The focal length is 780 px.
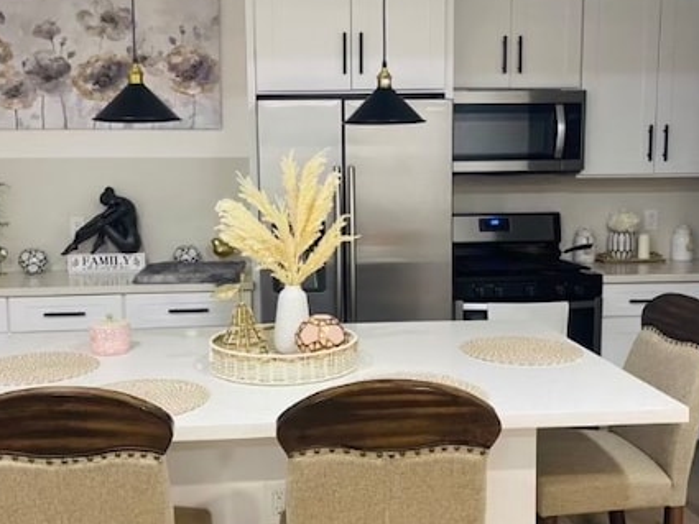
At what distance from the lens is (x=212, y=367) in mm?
2107

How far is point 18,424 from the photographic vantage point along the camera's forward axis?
140cm

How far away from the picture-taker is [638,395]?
1891 millimetres

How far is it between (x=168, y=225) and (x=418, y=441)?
2.90 metres

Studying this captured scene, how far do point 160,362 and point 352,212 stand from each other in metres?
1.46

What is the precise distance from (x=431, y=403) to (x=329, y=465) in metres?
0.23

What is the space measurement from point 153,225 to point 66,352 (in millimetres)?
1835

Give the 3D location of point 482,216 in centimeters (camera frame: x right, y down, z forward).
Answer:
(71, -25, 419)

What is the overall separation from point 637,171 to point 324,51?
1740mm

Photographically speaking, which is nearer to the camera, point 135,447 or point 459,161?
point 135,447

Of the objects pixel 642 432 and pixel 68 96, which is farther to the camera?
pixel 68 96

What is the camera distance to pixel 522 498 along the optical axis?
2.05 m

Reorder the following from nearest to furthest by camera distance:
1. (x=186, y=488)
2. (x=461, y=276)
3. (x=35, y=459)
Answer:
(x=35, y=459), (x=186, y=488), (x=461, y=276)

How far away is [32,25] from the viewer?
3.89 meters

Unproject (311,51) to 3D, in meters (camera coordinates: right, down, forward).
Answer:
(-0.17, -0.95, 3.50)

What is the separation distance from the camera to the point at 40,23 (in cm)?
389

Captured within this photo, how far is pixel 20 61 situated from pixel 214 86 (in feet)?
3.22

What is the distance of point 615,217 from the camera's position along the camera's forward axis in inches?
168

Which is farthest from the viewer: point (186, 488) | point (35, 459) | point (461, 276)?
point (461, 276)

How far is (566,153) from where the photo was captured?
12.7 ft

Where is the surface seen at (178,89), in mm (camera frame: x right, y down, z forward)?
(-885, -892, 3999)

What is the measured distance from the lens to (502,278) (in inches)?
144
